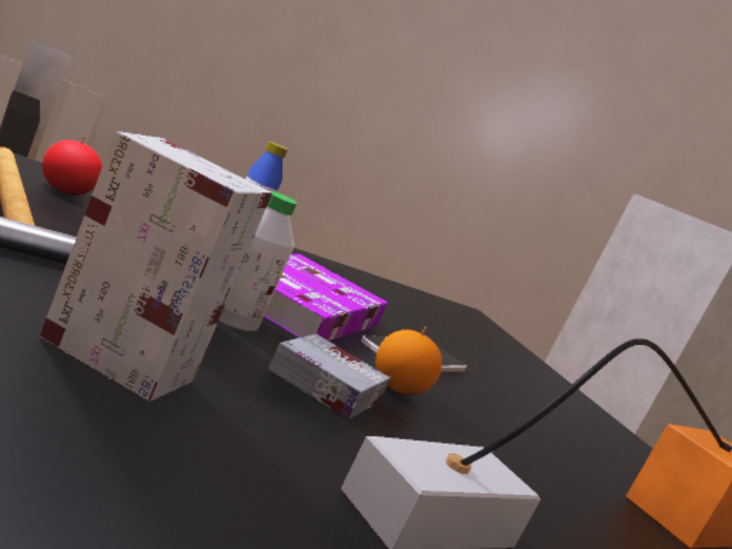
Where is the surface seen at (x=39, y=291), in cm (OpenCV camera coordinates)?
(-27.2, 1.4, 63.1)

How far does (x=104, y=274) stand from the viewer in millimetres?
535

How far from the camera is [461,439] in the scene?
28.96 inches

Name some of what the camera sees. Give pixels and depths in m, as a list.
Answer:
- box [328, 374]: 0.665 m
- bottle [261, 267]: 0.741 m
- hammer [19, 221]: 0.689 m

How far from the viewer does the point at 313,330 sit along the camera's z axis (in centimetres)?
80.7

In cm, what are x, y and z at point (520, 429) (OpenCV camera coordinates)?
(10.4, 10.5, 51.5)

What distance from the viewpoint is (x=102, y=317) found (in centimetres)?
53.9

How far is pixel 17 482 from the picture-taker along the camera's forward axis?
0.394m

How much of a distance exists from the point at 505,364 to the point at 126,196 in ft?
2.328

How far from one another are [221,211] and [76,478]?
0.622ft

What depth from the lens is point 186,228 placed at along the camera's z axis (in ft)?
1.692

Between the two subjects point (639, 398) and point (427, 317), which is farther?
point (639, 398)

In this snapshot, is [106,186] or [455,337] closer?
[106,186]

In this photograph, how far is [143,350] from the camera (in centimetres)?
53.3

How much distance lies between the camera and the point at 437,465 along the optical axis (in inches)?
20.79

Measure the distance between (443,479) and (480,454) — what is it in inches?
1.38

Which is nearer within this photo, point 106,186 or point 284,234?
point 106,186

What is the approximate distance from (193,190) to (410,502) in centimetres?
24.9
